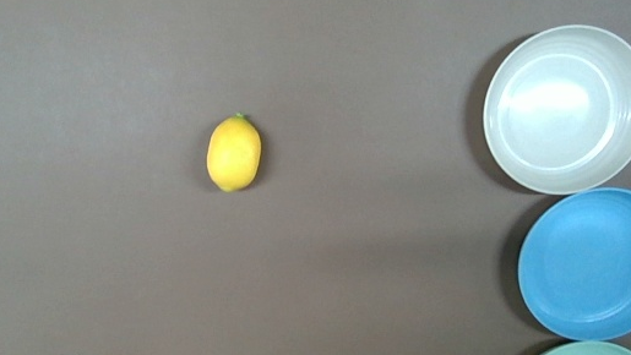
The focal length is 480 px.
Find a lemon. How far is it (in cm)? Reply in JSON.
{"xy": [234, 143], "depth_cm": 54.3}
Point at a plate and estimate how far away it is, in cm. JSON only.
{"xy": [581, 255], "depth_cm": 60.6}
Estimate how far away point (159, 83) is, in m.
0.588
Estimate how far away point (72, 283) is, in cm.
63.0
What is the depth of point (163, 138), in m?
0.598
